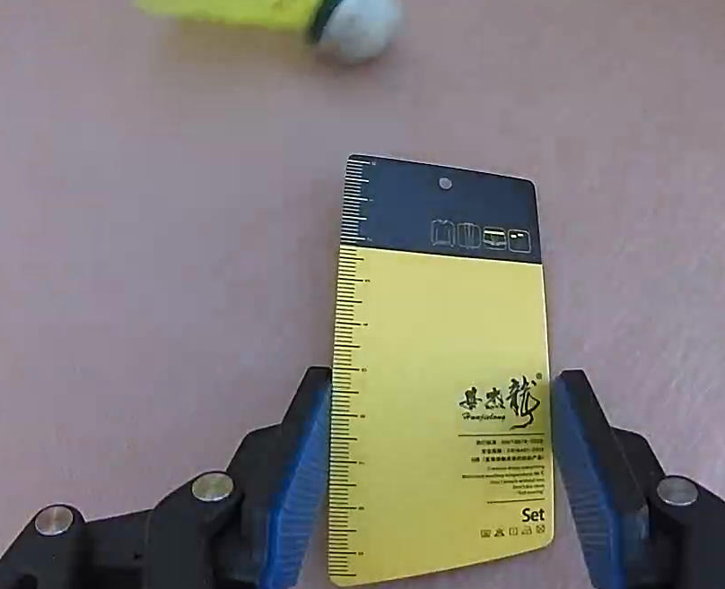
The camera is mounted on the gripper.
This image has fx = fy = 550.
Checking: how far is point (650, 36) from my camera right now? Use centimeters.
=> Approximately 15.5 centimeters.
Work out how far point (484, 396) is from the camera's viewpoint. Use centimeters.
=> Around 12.0 centimeters.
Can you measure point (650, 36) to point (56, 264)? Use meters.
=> approx 0.207 meters
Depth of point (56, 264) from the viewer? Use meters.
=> 0.151 meters from the camera.
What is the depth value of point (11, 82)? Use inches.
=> 7.1 inches.
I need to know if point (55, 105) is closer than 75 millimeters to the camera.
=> No
